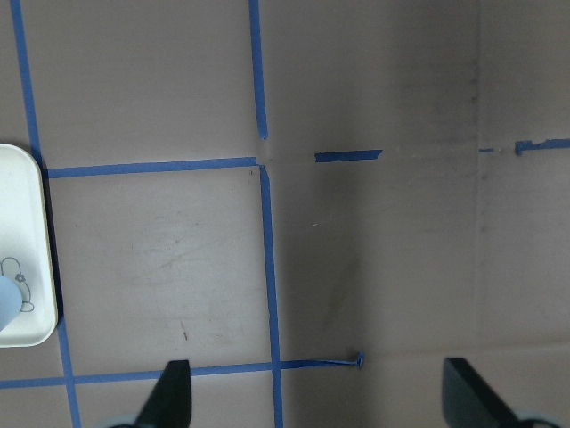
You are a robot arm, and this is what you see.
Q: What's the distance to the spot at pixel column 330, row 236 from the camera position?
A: Somewhere near 46.5 centimeters.
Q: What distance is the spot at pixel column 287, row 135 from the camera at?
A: 44.5 centimeters, roughly.
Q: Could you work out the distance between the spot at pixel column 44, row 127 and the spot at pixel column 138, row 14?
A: I get 15.4 centimeters.
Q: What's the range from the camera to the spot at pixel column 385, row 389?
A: Approximately 49.8 centimeters.
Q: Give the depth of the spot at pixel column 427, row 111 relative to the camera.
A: Maybe 44.7 centimeters.
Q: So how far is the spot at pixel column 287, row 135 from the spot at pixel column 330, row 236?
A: My estimate is 12.2 centimeters.
